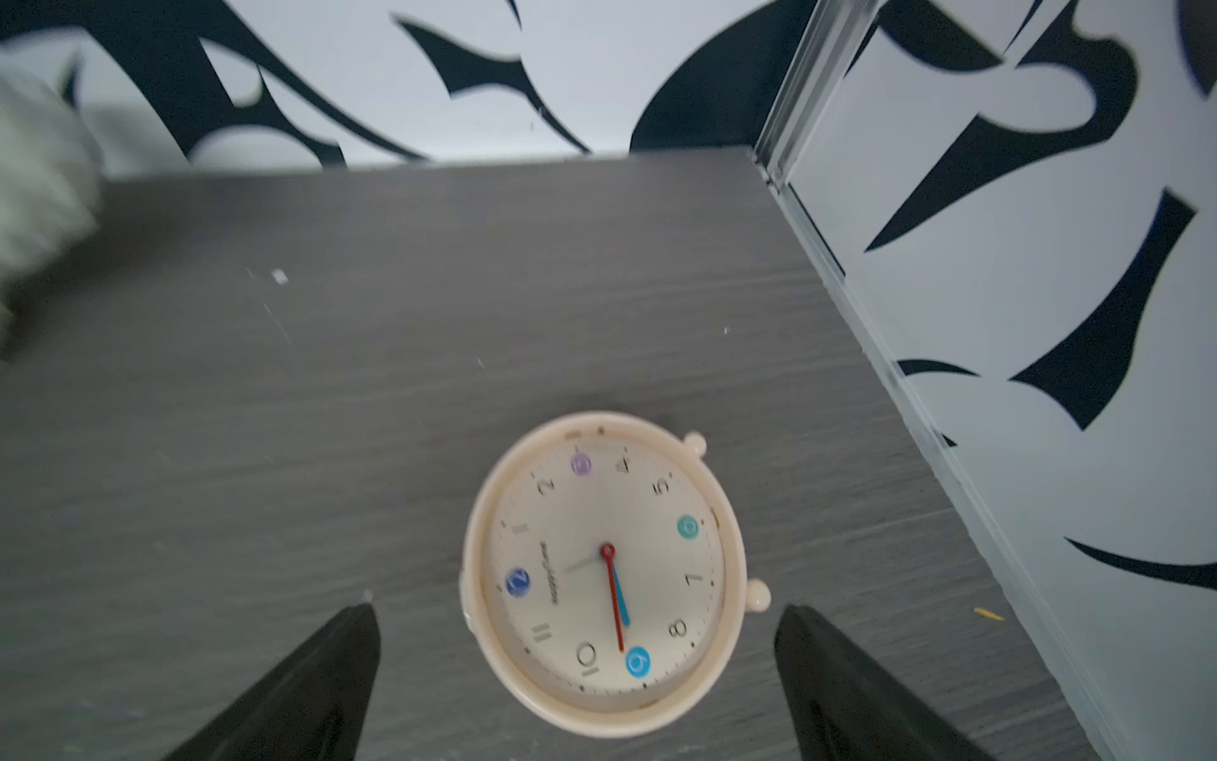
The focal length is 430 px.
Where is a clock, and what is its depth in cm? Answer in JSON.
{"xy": [603, 526], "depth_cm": 19.3}
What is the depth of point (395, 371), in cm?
26.0
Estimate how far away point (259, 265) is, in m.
0.299
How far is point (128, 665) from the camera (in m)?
0.183
